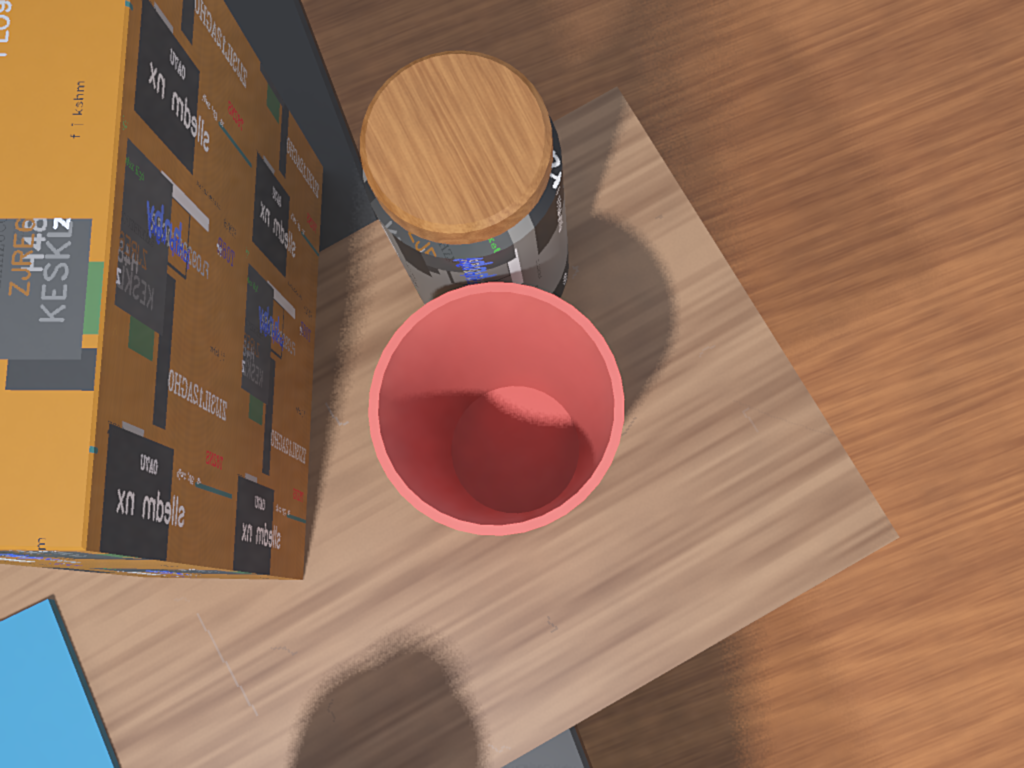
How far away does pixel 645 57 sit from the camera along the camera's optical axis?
1.249 meters

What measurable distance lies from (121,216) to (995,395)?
3.366 ft

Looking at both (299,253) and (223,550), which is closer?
(223,550)

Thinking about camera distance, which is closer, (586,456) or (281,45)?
(586,456)

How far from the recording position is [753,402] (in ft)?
1.590

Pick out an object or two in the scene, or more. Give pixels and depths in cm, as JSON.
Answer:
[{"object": "cup", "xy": [496, 408], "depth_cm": 48.6}]

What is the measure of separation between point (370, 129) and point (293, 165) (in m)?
0.103

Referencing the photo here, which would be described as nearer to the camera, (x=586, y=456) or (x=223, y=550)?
(x=223, y=550)

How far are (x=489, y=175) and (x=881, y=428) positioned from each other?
883mm

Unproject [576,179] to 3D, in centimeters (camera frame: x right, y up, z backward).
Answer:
(2.6, 8.2, -50.6)

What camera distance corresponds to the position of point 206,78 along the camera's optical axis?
35.9 cm

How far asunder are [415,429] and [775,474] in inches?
5.62

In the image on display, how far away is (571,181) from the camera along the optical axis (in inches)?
19.90

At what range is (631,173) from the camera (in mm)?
505

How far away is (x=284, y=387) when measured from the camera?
17.76 inches

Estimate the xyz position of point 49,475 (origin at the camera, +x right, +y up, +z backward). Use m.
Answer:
(-0.102, -0.020, -0.279)

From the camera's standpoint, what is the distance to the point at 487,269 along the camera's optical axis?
393mm

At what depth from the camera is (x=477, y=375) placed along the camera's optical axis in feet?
1.526
